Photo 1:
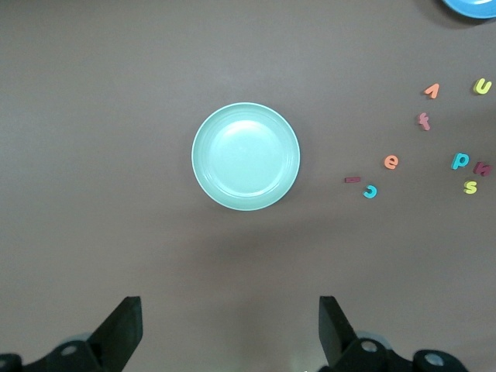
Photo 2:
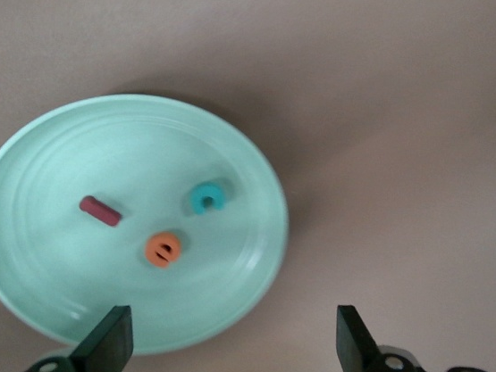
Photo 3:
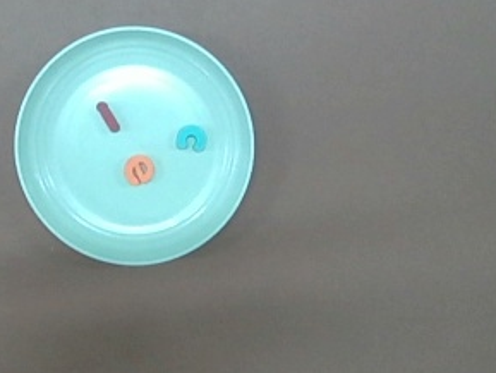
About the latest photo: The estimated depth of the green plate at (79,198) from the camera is 55cm.
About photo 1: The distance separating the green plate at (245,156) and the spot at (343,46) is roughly 26cm.
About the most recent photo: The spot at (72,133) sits 55cm from the camera.
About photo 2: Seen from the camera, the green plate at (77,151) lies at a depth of 22cm.
